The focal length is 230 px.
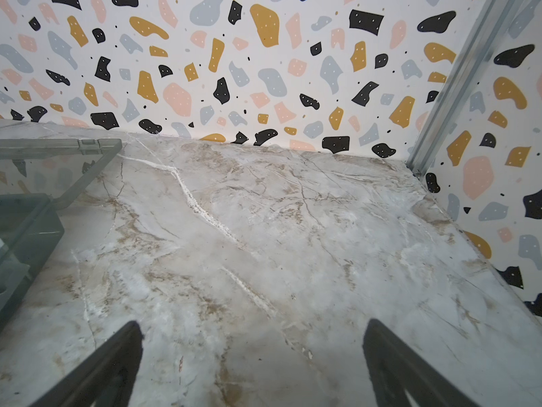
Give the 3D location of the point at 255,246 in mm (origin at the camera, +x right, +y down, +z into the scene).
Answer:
(-19, 45, 258)

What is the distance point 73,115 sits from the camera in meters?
0.457

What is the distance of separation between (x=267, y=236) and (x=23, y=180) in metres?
0.346

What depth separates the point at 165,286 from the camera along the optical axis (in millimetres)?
208

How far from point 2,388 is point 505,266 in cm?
53.2

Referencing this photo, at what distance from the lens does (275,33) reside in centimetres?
38.2

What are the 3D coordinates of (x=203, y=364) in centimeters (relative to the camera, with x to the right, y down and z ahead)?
(-5.1, 11.2, 16.7)

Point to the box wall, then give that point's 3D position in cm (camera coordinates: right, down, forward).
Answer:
(3, 247), at (-20.8, 3.2, 16.2)

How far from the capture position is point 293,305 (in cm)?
21.2

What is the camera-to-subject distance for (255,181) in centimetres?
35.5

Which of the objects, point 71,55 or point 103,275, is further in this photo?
point 71,55

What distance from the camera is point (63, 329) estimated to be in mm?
170

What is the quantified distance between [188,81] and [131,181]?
21.9 cm

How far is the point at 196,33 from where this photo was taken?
0.380 m

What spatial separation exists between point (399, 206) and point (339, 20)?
28.9cm

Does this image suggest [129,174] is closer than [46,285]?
No

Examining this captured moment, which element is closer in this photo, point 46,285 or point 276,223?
point 46,285

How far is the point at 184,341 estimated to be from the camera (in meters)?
0.177
